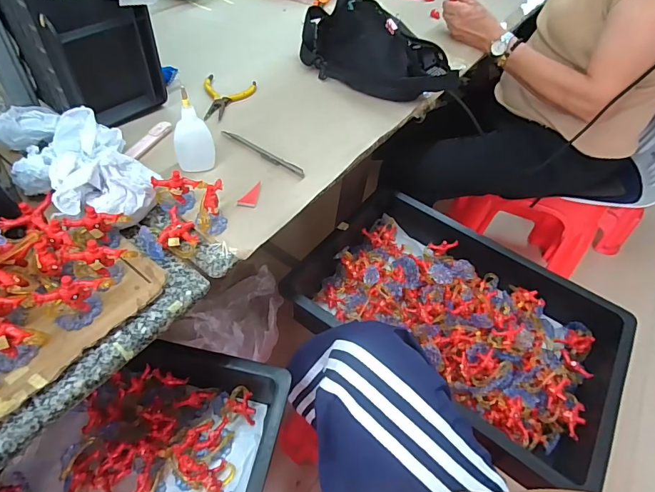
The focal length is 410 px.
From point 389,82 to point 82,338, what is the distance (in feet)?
1.774

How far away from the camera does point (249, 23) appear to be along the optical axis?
0.828 m

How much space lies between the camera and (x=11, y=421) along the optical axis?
30.3cm

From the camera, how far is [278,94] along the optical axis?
624mm

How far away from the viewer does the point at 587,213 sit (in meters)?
1.040

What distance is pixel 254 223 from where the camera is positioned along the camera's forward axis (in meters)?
0.449

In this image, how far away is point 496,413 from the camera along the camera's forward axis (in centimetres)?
54.8

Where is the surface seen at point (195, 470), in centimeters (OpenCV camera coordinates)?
(-15.7, 26.5, 48.7)

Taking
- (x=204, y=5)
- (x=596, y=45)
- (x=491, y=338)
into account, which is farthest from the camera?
(x=204, y=5)

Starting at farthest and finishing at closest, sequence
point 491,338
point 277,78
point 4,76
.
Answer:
point 277,78 → point 491,338 → point 4,76

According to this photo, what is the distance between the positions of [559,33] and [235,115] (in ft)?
2.393

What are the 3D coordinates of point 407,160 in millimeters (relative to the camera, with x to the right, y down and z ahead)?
(173, -188, 887)

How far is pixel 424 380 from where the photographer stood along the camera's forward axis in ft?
1.267

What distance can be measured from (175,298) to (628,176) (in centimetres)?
111.5

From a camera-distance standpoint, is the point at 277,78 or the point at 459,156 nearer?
the point at 277,78

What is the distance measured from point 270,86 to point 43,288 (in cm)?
44.8

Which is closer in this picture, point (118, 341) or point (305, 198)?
point (118, 341)

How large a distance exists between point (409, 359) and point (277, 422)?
184 mm

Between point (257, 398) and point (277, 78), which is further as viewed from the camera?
point (277, 78)

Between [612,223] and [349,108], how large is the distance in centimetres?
138.0

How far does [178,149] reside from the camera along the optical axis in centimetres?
47.0

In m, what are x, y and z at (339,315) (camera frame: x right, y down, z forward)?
(0.019, 0.112, 0.669)

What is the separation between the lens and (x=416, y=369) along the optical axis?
0.397 m
